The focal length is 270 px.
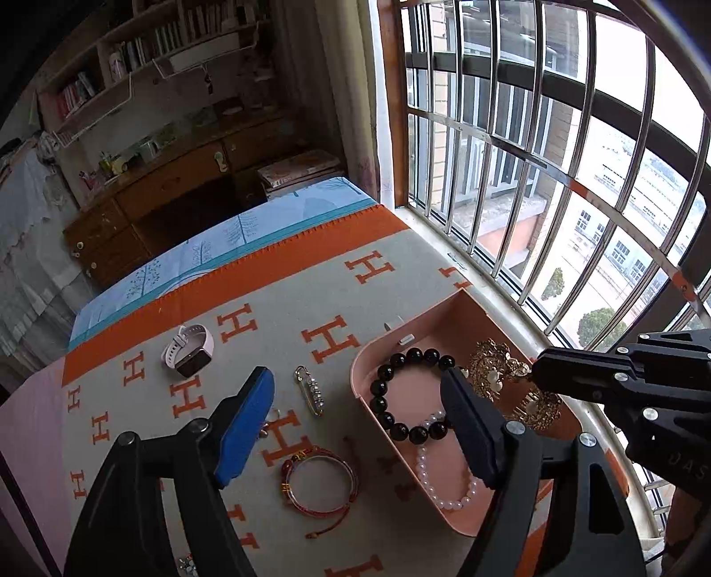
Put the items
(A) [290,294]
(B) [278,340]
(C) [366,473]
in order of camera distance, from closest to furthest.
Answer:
(C) [366,473] < (B) [278,340] < (A) [290,294]

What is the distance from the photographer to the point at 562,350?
10.4 centimetres

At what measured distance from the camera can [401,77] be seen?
25.14 inches

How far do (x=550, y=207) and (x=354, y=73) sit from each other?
54.3 cm

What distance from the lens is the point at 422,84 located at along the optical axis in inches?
24.87

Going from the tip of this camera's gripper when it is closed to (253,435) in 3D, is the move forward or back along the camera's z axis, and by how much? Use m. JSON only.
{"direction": "back", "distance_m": 0.044}

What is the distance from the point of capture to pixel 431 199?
0.876m

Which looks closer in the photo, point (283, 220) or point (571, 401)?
point (571, 401)

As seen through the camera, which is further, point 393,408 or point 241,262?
point 241,262

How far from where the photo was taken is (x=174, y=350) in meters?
0.276

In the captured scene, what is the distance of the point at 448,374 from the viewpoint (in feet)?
0.353

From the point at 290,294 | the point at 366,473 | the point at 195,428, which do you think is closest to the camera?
the point at 195,428

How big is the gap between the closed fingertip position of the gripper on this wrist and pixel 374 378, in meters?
0.110

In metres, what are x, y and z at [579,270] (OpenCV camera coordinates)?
(0.486, -0.066, 0.437)

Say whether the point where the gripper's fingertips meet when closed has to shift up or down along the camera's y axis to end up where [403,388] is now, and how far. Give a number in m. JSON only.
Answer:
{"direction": "down", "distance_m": 0.042}

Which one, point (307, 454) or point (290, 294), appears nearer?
point (307, 454)

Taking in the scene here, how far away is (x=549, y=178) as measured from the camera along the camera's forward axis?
415mm

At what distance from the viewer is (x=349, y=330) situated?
0.915ft

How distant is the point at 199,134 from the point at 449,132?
104.9 centimetres

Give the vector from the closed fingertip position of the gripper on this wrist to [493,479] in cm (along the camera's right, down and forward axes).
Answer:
(3.9, 1.5, -7.4)

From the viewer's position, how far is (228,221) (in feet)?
1.498

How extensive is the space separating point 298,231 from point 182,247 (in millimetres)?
234

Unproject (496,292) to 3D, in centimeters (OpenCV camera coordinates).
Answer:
(41.5, -2.6, 71.9)

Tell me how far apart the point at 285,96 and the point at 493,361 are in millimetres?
1332

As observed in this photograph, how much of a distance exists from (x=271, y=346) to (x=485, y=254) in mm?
713

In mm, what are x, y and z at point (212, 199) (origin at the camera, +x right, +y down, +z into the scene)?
(-657, -472, 1083)

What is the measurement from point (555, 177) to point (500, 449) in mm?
567
